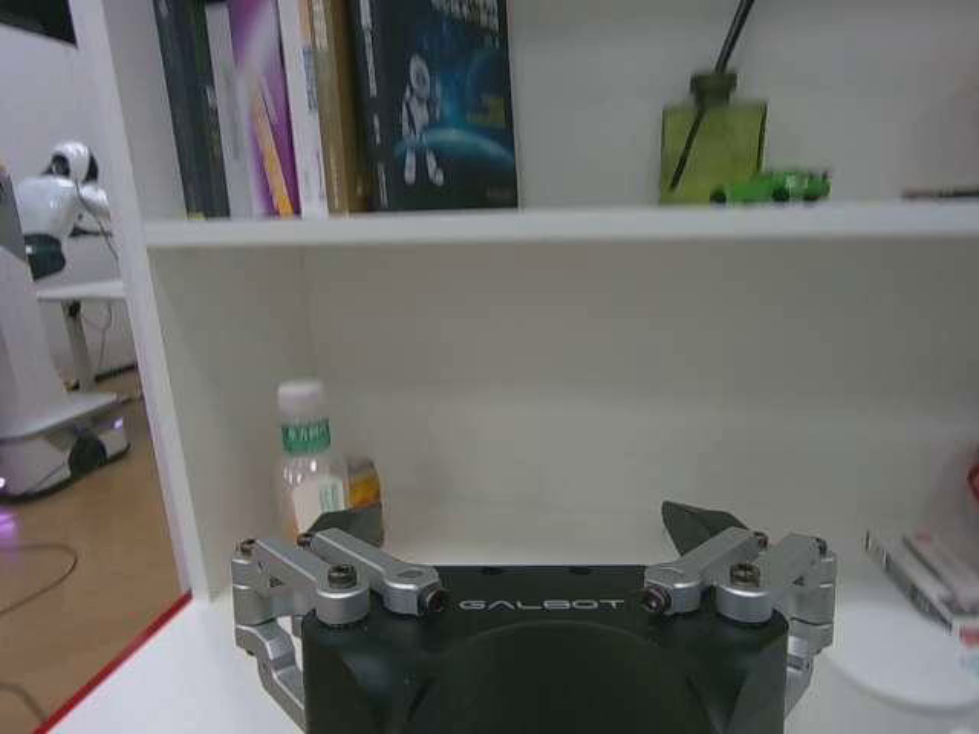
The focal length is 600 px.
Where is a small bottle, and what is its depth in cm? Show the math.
Position in the image: (311, 470)
Edge pixels: (282, 459), (343, 459)
Apparent span = 343 - 282 = 61 px
Actual span ≈ 5.2 cm
Depth = focal length · actual span / apparent span = 600 · 5.2 / 61 = 51.1 cm
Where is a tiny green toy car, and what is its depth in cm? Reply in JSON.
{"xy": [780, 187], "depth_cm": 39.8}
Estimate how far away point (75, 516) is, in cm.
231.6
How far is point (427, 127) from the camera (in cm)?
49.5
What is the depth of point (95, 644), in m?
1.61
